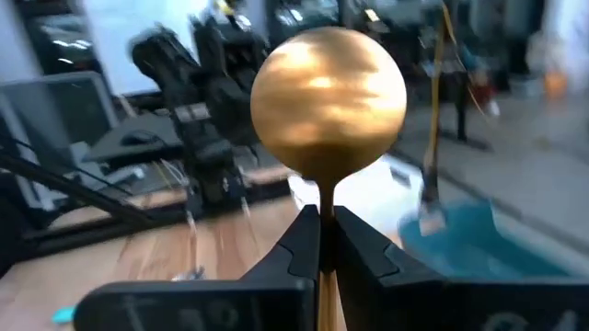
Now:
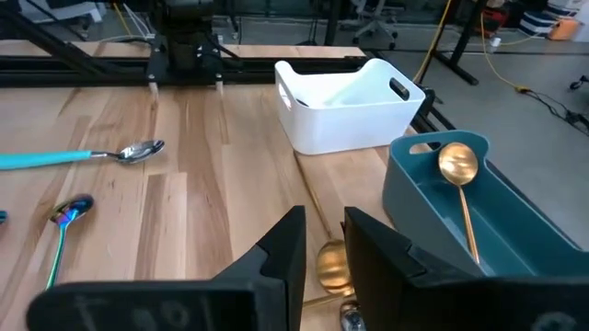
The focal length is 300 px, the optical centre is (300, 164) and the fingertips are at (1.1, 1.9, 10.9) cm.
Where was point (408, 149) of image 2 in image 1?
[418, 229]
